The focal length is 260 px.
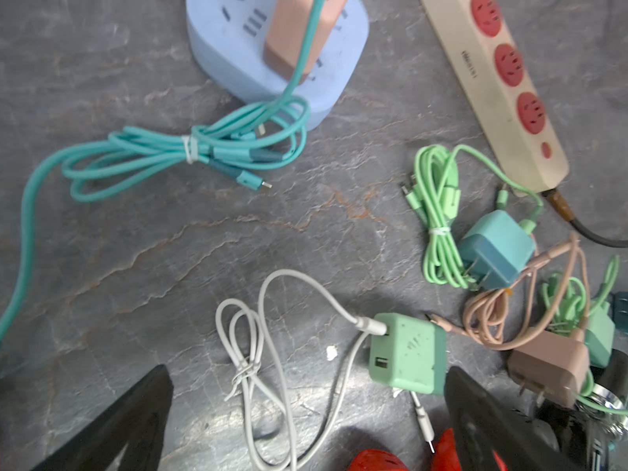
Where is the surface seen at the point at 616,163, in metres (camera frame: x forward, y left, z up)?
(0.345, -0.393, 0.088)

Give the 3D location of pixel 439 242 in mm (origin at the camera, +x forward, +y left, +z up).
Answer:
(199, -94, -5)

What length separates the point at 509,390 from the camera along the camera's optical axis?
23.0cm

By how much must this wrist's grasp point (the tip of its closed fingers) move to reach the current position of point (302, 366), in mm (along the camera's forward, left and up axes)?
(68, 6, -27)

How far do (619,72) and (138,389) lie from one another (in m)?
0.63

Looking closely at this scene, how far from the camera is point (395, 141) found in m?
0.21

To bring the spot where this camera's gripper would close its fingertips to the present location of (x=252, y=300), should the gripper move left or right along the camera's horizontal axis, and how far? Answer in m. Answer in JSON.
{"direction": "left", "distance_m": 0.036}

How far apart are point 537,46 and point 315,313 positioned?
38.2cm

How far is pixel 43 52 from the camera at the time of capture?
5.12 inches

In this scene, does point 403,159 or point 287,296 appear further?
point 403,159

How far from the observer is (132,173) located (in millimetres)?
138

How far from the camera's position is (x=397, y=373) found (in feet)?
0.51

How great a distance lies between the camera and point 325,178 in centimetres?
18.3

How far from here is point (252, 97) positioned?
155 millimetres

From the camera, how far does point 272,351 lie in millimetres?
152

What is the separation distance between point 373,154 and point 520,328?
20.2 centimetres

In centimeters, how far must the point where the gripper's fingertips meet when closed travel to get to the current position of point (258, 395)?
7.4

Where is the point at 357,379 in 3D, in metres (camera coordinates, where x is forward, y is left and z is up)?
(0.177, -0.029, -0.090)

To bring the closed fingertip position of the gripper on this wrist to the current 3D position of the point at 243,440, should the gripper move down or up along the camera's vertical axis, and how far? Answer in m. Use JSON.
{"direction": "down", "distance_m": 0.057}

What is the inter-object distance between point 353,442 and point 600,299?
255 mm

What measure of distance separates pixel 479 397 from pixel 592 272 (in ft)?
1.12

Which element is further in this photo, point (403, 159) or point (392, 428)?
point (403, 159)

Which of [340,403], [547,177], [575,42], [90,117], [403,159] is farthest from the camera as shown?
[575,42]

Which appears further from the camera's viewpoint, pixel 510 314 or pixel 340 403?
pixel 510 314

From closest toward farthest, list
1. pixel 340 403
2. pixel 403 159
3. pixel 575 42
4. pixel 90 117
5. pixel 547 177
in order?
1. pixel 90 117
2. pixel 340 403
3. pixel 403 159
4. pixel 547 177
5. pixel 575 42

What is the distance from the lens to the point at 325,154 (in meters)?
0.18

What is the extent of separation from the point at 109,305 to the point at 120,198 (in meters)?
0.05
